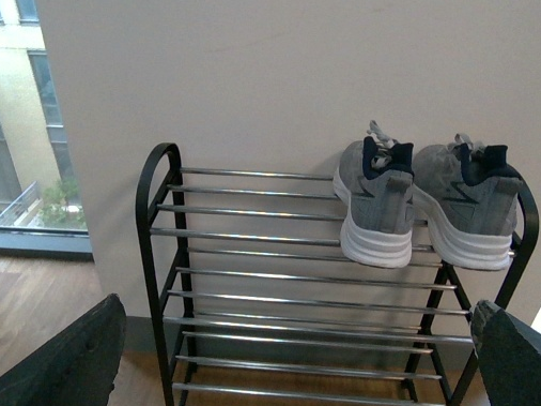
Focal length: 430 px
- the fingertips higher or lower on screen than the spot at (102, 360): higher
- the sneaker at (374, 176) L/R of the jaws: right
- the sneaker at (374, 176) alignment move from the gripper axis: 11.8 cm right / 11.8 cm down
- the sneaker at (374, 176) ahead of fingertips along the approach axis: 33.8 cm
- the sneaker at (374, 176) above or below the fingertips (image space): above
